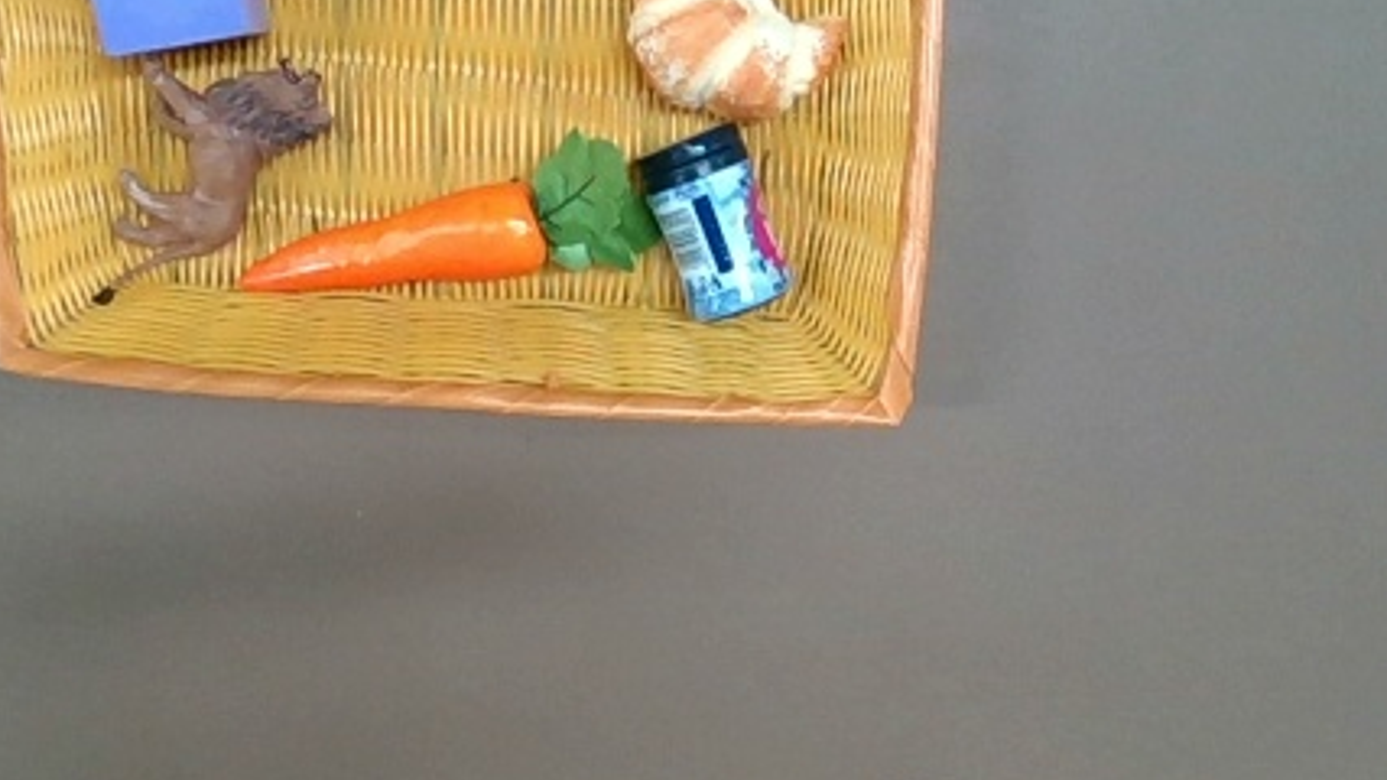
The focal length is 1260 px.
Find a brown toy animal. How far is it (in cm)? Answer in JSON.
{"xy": [219, 147], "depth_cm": 55.1}
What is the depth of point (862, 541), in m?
0.61
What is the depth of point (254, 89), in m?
0.55
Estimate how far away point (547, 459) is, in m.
0.60
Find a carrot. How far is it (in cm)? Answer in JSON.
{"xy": [404, 242], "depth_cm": 55.9}
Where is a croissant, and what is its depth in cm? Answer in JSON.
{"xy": [729, 4], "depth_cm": 52.6}
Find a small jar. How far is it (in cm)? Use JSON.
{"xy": [712, 219], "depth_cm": 54.0}
